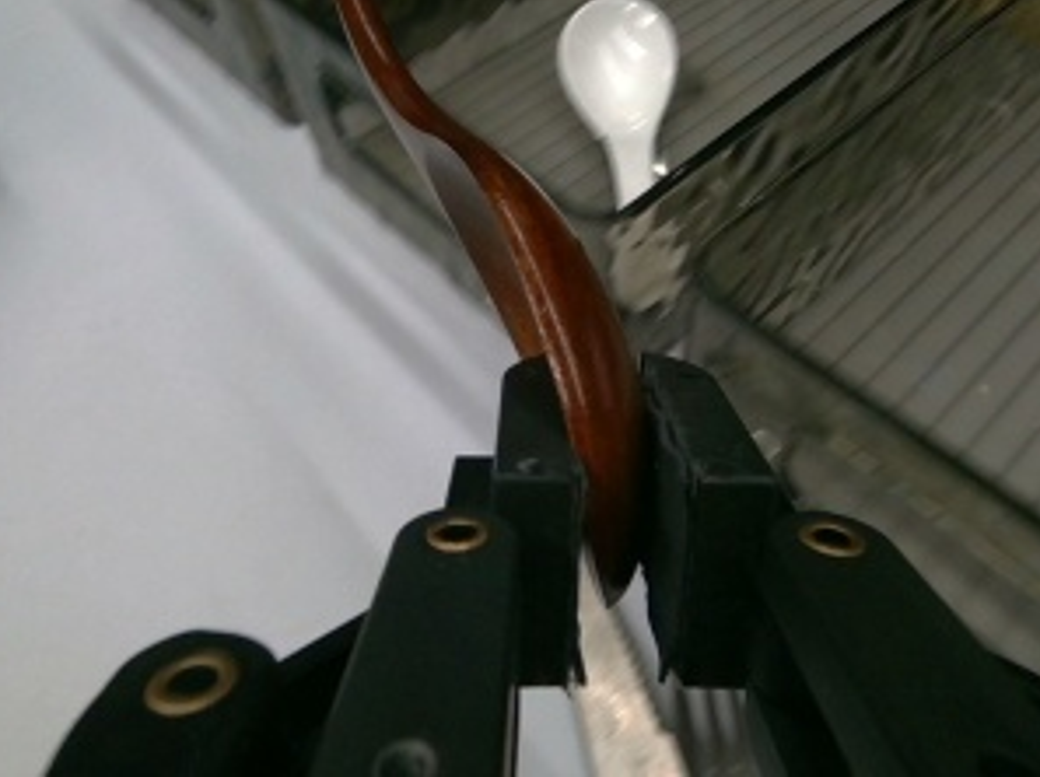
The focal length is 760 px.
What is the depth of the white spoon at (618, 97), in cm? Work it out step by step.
Actual size ≈ 3.8 cm
Opposite edges: (581, 115), (673, 73)
Apparent size = √((673 − 581)² + (115 − 73)²) = 101 px
Depth = focal length × actual size / apparent size = 760 × 3.8 / 101 = 28.6 cm
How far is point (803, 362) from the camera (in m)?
0.14
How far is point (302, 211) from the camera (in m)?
0.27
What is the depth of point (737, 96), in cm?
29.1
